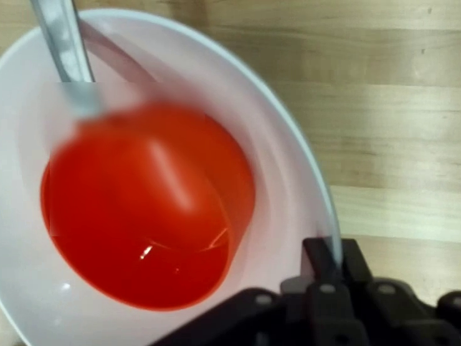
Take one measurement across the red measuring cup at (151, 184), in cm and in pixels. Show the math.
True size ~ 10.0 cm
Endpoints: (102, 292), (188, 106)
Apparent size = sqrt((188 - 102)**2 + (292 - 106)**2) = 205 px
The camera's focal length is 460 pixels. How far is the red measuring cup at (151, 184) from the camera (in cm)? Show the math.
Depth = focal length * true size / apparent size = 460 * 10.0 / 205 = 22.4 cm
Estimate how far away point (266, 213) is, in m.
0.213
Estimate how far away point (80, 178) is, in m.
0.213
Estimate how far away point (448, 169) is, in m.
0.234
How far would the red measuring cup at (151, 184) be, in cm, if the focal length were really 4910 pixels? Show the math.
Depth = focal length * true size / apparent size = 4910 * 10.0 / 205 = 239.5 cm
